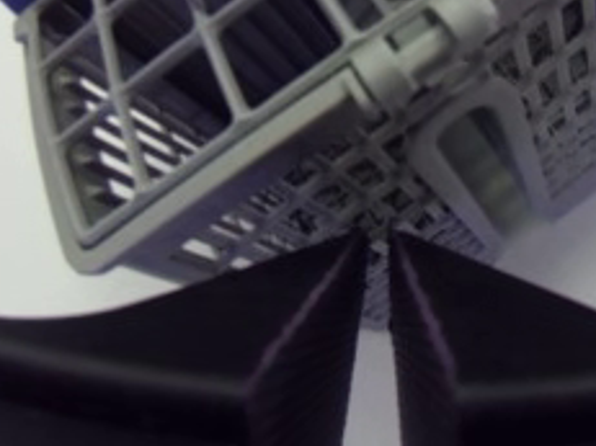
Need depth of point (32, 444) from the camera. [mm]
42
Give me the difference in range between point (589, 282) and point (478, 408), the first being farther. [mm]
114
What depth would a depth sensor at the camera report for point (9, 411)? [mm]
45
If I'm looking through this camera, how far away is point (579, 264)? [mm]
159
point (584, 65) further from lens than point (535, 305)
(Y/N)
Y.
